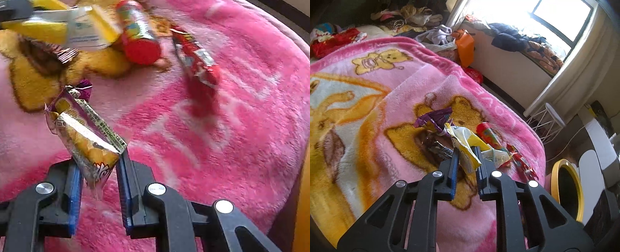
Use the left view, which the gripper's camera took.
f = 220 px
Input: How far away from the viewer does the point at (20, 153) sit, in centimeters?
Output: 13.9 centimeters
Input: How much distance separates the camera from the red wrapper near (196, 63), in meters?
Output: 0.181 meters
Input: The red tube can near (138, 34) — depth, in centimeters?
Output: 18.0 centimeters
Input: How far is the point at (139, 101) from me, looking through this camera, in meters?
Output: 0.176 meters
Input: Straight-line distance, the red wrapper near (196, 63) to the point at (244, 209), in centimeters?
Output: 12.1 centimeters
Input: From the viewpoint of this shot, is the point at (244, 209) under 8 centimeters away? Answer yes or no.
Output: no
